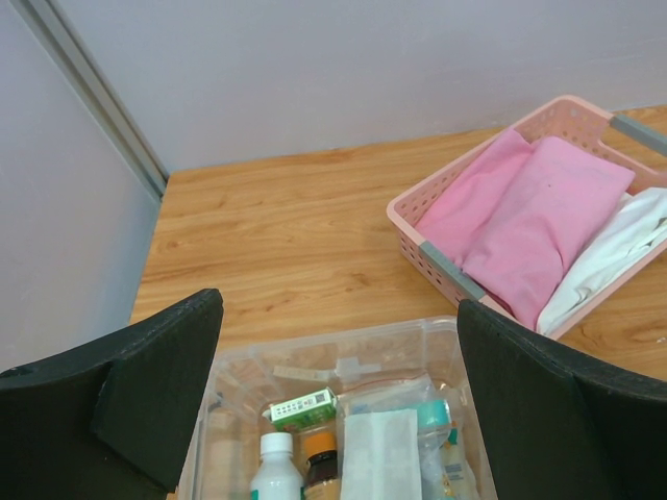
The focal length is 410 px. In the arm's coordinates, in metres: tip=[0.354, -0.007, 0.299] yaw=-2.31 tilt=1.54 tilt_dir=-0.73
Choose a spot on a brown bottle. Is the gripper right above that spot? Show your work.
Brown bottle: at (323, 483)
Where the gripper would land: (380, 451)
Gap right in the image ≈ -0.046 m
Gap up in the image ≈ -0.022 m
Image right, in the arm's axes = (cos(yaw), sin(yaw)) = (cos(-2.31), sin(-2.31)) = (-0.674, -0.739)
Image up, in the arm's axes = (-sin(yaw), cos(yaw)) = (0.739, -0.674)
Move = gap right × image right + gap up × image up = -0.046 × (-0.674, -0.739) + (-0.022) × (0.739, -0.674) = (0.015, 0.049) m
Goal = tip + move = (0.354, -0.007) + (0.015, 0.049) = (0.369, 0.042) m
Length of the move = √(0.015² + 0.049²) = 0.051 m
Lined up (within 0.02 m)? 0.051 ≥ 0.02, so no
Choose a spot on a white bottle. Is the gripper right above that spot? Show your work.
White bottle: at (276, 481)
Where the gripper would land: (380, 451)
Gap right in the image ≈ -0.086 m
Gap up in the image ≈ -0.022 m
Image right, in the arm's axes = (cos(yaw), sin(yaw)) = (cos(-2.31), sin(-2.31)) = (-0.674, -0.739)
Image up, in the arm's axes = (-sin(yaw), cos(yaw)) = (0.739, -0.674)
Move = gap right × image right + gap up × image up = -0.086 × (-0.674, -0.739) + (-0.022) × (0.739, -0.674) = (0.042, 0.078) m
Goal = tip + move = (0.354, -0.007) + (0.042, 0.078) = (0.396, 0.071) m
Length of the move = √(0.042² + 0.078²) = 0.089 m
Lined up (within 0.02 m)? 0.089 ≥ 0.02, so no
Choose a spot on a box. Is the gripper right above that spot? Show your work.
Box: at (253, 377)
Where the gripper would land: (380, 451)
Gap right in the image ≈ -0.106 m
Gap up in the image ≈ 0.054 m
Image right, in the arm's axes = (cos(yaw), sin(yaw)) = (cos(-2.31), sin(-2.31)) = (-0.674, -0.739)
Image up, in the arm's axes = (-sin(yaw), cos(yaw)) = (0.739, -0.674)
Move = gap right × image right + gap up × image up = -0.106 × (-0.674, -0.739) + 0.054 × (0.739, -0.674) = (0.111, 0.042) m
Goal = tip + move = (0.354, -0.007) + (0.111, 0.042) = (0.465, 0.035) m
Length of the move = √(0.111² + 0.042²) = 0.119 m
Lined up (within 0.02 m)? 0.119 ≥ 0.02, so no
